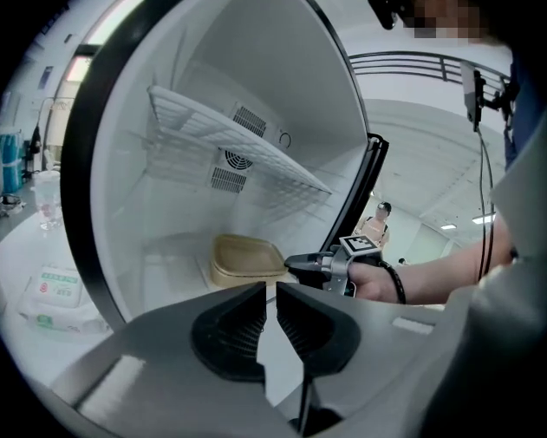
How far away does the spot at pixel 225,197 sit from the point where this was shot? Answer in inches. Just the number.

12

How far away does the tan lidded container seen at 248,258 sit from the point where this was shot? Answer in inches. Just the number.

10

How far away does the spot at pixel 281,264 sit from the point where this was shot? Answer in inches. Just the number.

11

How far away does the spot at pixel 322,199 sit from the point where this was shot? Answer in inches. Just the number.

13

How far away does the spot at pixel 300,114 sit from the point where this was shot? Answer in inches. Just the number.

10

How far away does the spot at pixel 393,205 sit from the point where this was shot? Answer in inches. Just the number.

159

